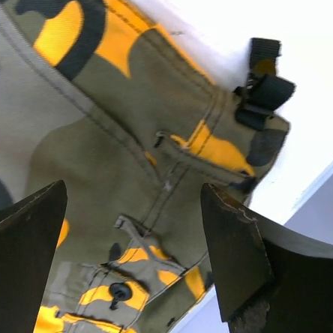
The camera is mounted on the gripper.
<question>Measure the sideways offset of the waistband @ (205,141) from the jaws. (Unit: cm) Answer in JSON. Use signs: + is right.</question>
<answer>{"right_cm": 3.8}</answer>
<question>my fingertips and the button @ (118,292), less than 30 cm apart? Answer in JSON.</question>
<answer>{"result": true}</answer>
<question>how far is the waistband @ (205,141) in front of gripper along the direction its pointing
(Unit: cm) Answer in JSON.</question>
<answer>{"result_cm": 2.4}</answer>
